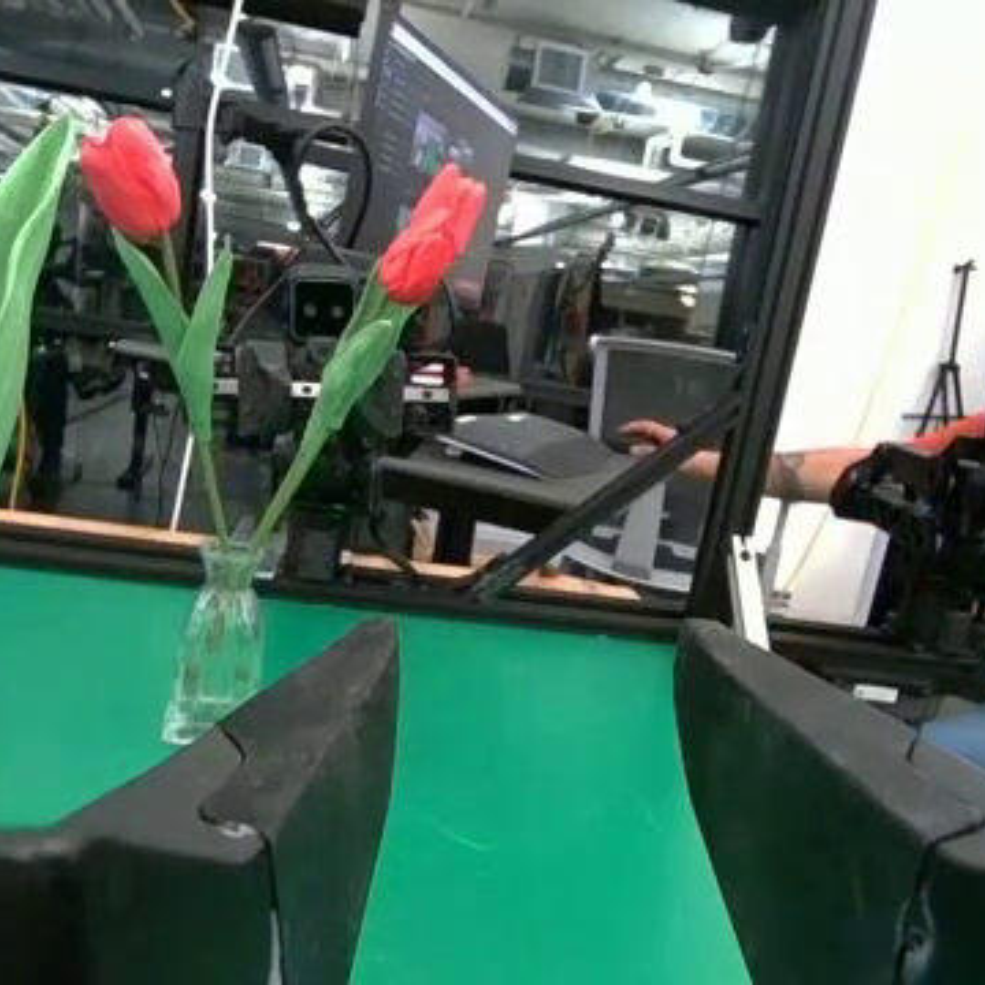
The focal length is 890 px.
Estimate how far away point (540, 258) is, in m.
3.850
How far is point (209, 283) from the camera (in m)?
0.412
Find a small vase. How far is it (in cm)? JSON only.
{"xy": [220, 647], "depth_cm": 50.3}
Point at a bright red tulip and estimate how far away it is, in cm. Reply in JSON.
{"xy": [129, 165], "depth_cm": 36.6}
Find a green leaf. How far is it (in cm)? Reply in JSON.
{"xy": [1, 258], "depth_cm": 14.6}
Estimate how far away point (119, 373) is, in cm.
329.6
